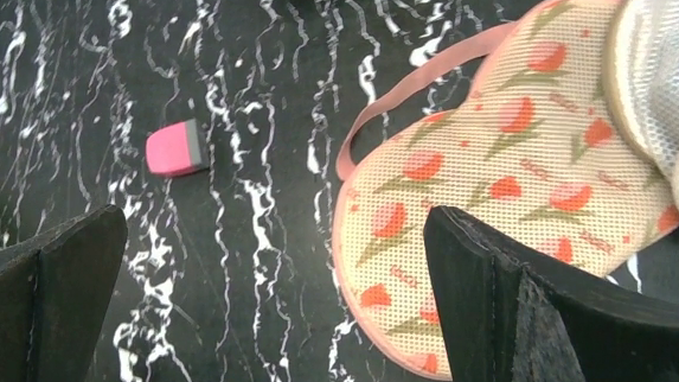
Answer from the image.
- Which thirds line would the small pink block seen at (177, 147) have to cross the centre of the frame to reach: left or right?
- right
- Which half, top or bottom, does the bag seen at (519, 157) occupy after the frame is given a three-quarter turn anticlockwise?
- bottom
